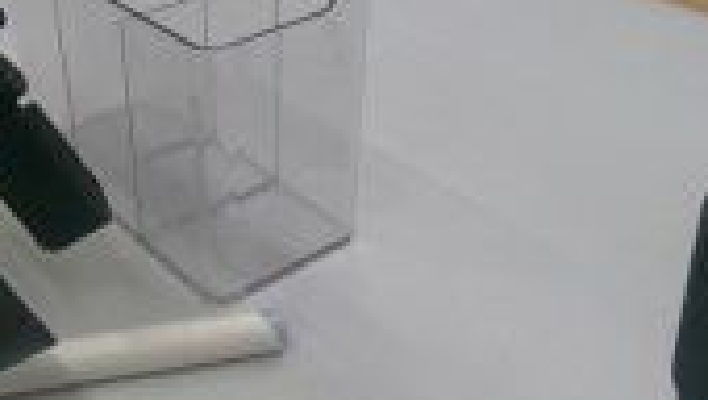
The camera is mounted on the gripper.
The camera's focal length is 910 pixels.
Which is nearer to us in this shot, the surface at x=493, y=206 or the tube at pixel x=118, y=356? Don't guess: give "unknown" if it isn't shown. The tube at pixel x=118, y=356
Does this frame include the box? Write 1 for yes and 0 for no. 1
